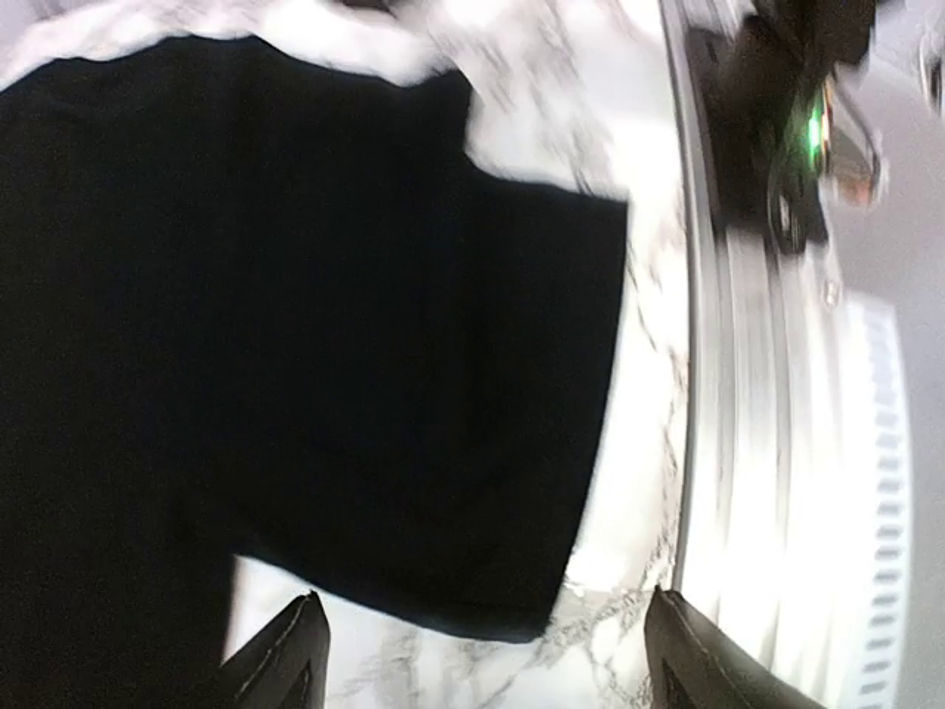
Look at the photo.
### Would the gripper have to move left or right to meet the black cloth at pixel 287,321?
Left, no doubt.

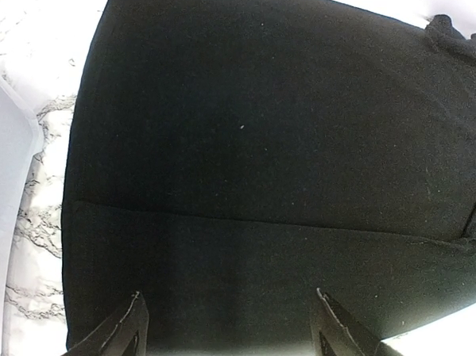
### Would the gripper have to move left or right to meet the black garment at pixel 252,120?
Right, no doubt.

